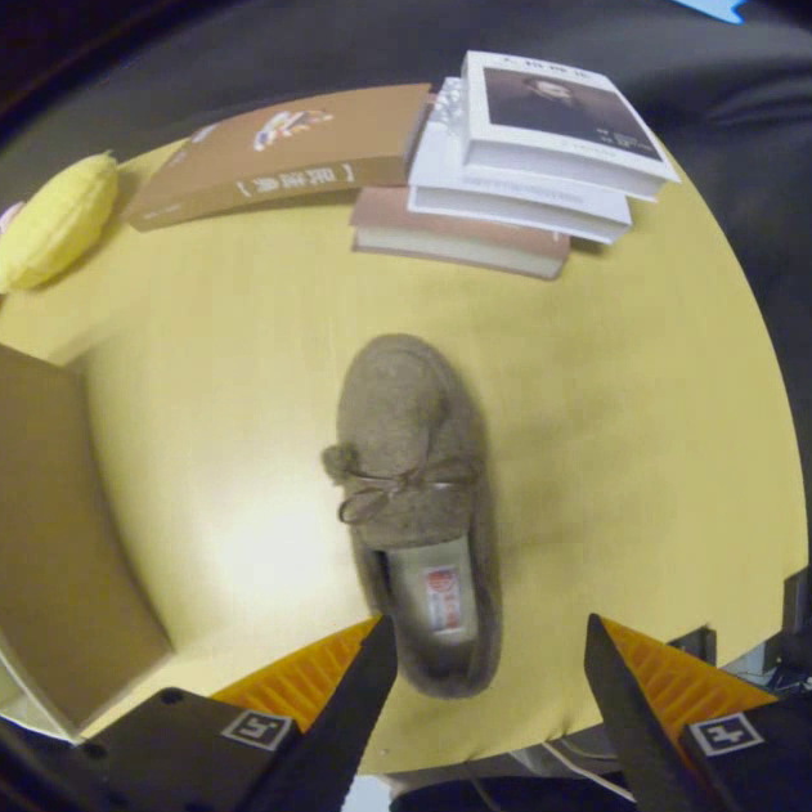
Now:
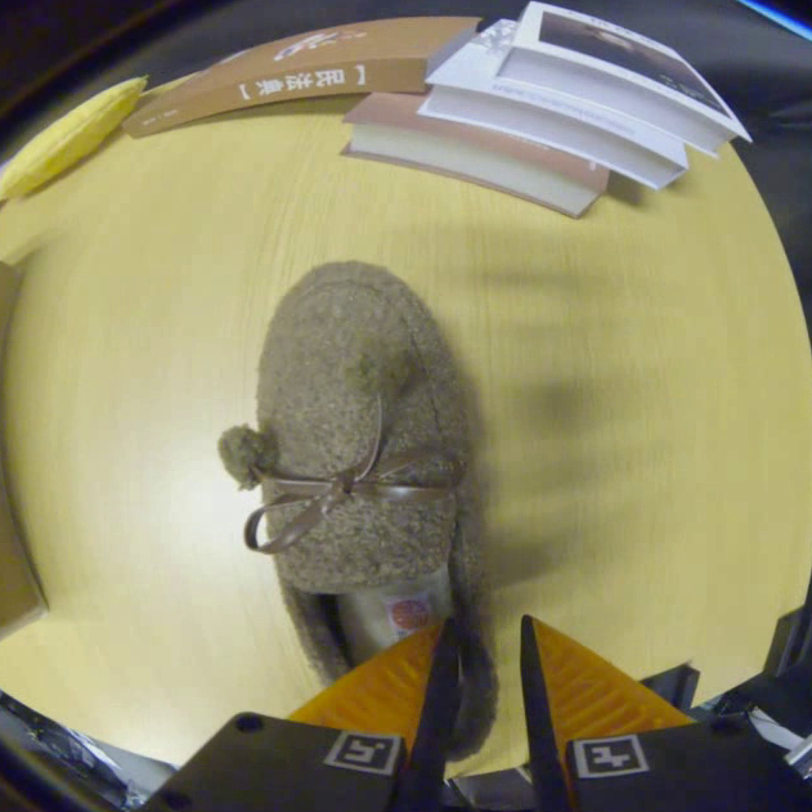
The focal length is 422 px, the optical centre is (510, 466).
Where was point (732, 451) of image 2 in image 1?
[710, 445]
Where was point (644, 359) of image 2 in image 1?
[622, 385]
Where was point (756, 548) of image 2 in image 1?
[747, 522]
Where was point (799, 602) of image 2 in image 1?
[803, 563]
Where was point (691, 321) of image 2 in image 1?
[658, 345]
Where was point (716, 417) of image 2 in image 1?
[690, 420]
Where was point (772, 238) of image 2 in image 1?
[724, 249]
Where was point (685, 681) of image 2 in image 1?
[705, 641]
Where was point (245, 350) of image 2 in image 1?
[321, 420]
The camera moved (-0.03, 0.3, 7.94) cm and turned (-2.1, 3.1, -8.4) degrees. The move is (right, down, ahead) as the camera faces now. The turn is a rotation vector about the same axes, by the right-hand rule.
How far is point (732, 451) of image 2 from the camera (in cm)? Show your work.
Same point in image 1: (710, 445)
Lens distortion: too large to triangulate
Depth ~ 28.3 cm
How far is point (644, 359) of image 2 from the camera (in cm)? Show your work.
Same point in image 1: (622, 385)
Lens distortion: too large to triangulate
Depth ~ 25.2 cm
